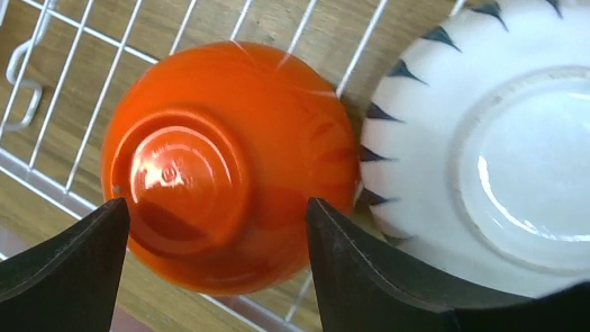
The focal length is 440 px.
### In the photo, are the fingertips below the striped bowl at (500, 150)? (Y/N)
Y.

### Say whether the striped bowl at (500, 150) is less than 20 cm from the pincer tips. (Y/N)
Y.

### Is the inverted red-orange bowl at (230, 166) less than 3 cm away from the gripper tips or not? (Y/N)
Y.

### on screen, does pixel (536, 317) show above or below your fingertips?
Below.

